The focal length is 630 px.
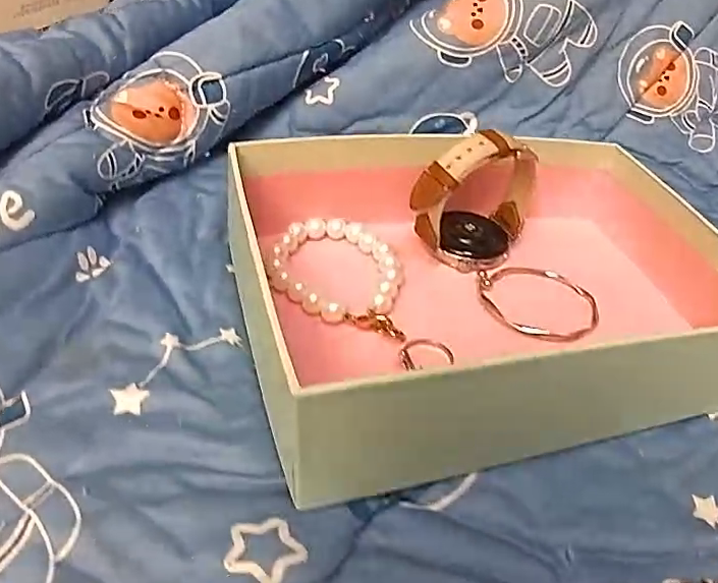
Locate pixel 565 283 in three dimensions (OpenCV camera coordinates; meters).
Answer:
(0.095, -0.005, 0.279)

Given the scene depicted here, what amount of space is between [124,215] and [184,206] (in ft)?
0.10

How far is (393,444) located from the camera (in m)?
0.17

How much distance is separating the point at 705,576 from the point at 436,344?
0.421 feet

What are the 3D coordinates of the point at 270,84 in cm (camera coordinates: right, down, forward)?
(-5.2, -11.3, 32.9)

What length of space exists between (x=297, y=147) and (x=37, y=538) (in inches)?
7.15

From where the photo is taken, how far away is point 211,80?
0.31 meters

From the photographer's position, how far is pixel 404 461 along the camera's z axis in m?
0.17

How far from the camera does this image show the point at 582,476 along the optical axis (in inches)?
7.45

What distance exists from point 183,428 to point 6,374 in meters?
0.07

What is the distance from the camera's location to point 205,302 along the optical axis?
24.3cm

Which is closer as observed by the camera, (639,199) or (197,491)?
(197,491)

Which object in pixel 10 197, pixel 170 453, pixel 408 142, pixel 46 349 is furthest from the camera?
pixel 408 142

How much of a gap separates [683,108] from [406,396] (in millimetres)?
354

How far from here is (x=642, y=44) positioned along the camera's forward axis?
0.37 meters

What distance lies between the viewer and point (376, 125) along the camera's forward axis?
368mm

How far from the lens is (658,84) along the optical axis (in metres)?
0.39

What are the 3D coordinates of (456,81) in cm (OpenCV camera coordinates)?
(5.3, -12.9, 36.5)

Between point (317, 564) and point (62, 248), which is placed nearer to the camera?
point (317, 564)

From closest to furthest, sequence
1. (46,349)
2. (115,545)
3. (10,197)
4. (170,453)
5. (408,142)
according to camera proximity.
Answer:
1. (115,545)
2. (170,453)
3. (46,349)
4. (10,197)
5. (408,142)

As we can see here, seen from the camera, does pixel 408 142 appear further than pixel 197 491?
Yes

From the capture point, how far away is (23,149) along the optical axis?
25.8 centimetres

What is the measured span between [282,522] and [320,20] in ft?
0.89
